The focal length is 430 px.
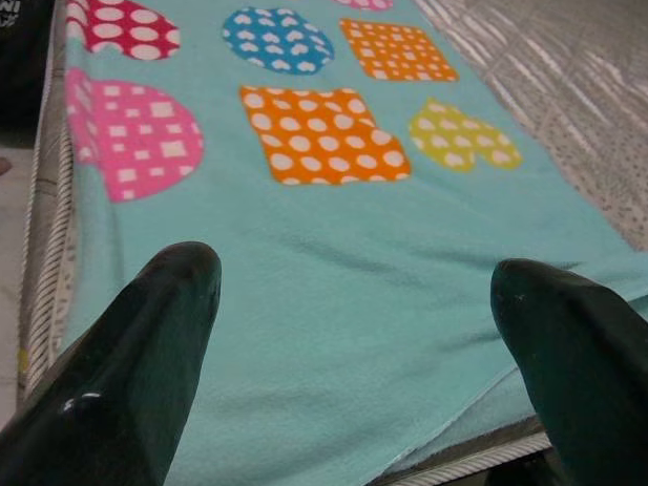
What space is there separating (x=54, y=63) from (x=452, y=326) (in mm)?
447

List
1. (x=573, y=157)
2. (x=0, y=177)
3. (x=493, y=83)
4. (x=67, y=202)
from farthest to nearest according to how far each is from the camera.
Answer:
(x=0, y=177), (x=493, y=83), (x=573, y=157), (x=67, y=202)

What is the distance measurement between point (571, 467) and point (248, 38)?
20.43 inches

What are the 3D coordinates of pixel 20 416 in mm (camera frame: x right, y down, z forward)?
(-38, 22, 54)

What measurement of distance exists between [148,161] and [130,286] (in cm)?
29.4

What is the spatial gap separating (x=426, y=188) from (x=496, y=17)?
1.784ft

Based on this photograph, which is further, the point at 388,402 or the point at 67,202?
the point at 67,202

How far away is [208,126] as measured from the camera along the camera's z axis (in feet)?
1.26

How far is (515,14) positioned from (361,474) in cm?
85.3

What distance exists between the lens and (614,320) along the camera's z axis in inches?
2.65

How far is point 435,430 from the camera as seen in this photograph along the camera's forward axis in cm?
25.8

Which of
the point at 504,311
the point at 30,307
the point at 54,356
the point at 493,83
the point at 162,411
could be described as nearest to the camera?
the point at 162,411

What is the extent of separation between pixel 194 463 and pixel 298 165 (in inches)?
9.67

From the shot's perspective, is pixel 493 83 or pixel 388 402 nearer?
pixel 388 402

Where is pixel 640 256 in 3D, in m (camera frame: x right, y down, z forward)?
(0.277, 0.012, 0.369)

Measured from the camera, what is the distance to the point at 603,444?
2.58 inches

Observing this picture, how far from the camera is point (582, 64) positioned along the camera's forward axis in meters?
0.72

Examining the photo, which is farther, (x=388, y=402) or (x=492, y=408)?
(x=492, y=408)

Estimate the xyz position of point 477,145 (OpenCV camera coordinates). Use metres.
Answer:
(0.171, -0.109, 0.471)

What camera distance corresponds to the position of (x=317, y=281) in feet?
1.00

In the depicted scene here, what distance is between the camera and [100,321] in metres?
0.07

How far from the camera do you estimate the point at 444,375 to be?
27.8 centimetres

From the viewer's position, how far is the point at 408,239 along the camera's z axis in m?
0.35
